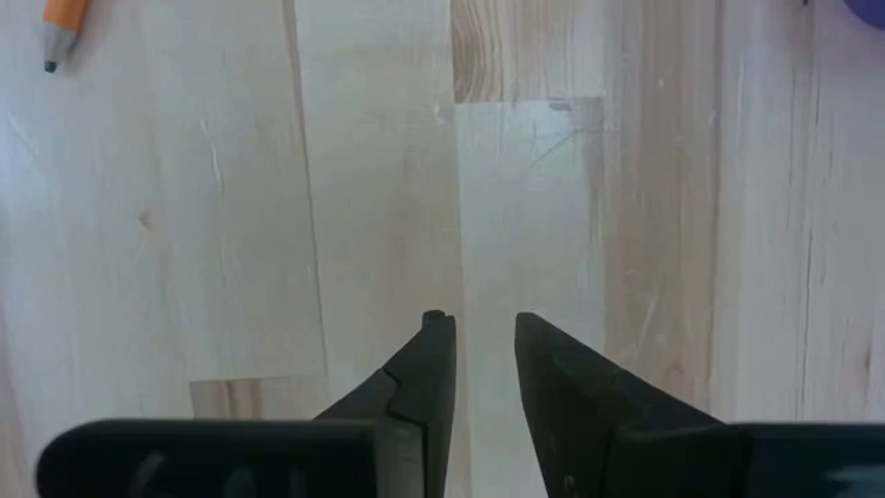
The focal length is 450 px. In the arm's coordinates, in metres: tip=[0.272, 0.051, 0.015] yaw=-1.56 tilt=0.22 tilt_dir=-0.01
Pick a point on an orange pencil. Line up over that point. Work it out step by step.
Orange pencil: at (60, 28)
Going straight down, the gripper lands at: (478, 299)
Gap right in the picture: about -0.115 m
Gap up in the picture: about 0.076 m
Picture right, in the arm's axes = (cos(yaw), sin(yaw)) = (cos(-1.56), sin(-1.56)) = (0.011, -1.000)
Picture up, in the arm's axes = (-sin(yaw), cos(yaw)) = (1.000, 0.011)
Move = gap right * picture right + gap up * picture up = -0.115 * (0.011, -1.000) + 0.076 * (1.000, 0.011) = (0.075, 0.116) m
New position = tip + move = (0.272, 0.051) + (0.075, 0.116) = (0.347, 0.167) m
Distance to move = sqrt(0.075^2 + 0.116^2) = 0.138 m
Already lined up (within 0.02 m)? 0.138 >= 0.02, so no
